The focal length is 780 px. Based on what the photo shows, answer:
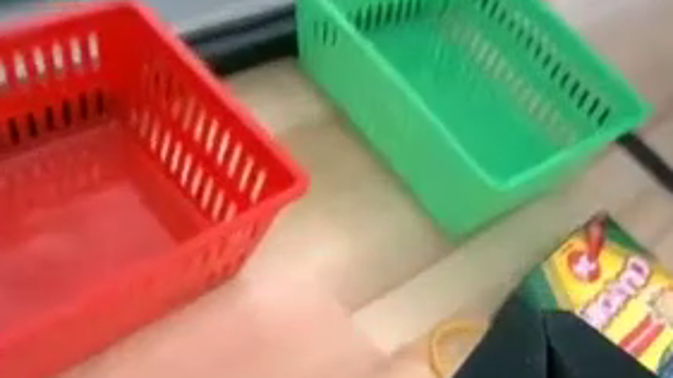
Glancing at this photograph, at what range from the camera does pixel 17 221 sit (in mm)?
311

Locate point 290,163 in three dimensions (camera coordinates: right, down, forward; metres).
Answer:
(-0.015, -0.009, 0.282)

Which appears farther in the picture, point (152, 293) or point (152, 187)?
point (152, 187)

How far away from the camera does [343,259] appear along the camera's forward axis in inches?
13.06

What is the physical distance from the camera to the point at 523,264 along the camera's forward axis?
349 mm

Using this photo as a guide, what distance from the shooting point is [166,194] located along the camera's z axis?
332 millimetres

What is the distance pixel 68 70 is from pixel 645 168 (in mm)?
288

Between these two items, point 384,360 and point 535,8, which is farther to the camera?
point 535,8

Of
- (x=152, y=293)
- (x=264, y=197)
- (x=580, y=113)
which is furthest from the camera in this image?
(x=580, y=113)

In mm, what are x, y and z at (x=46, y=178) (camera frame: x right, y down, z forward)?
(-110, -4, 324)

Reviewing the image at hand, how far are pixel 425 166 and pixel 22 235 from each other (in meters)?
0.157

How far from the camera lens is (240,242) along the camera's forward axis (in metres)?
0.284

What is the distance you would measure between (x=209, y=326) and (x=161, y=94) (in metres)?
0.094

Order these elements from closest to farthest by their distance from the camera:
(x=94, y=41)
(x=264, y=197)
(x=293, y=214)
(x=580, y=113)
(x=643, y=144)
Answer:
(x=264, y=197) → (x=94, y=41) → (x=293, y=214) → (x=580, y=113) → (x=643, y=144)

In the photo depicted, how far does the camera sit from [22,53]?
0.986 ft

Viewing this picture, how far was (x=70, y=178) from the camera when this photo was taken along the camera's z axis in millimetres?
327

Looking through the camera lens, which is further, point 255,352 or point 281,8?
point 281,8

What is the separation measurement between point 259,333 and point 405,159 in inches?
4.00

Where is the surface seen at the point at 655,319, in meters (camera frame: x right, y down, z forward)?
(0.135, 0.055, 0.310)

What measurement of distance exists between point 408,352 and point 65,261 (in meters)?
0.132

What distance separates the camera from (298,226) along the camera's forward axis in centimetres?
33.8

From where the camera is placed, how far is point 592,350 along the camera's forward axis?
3.33 inches

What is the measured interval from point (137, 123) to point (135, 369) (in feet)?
0.353
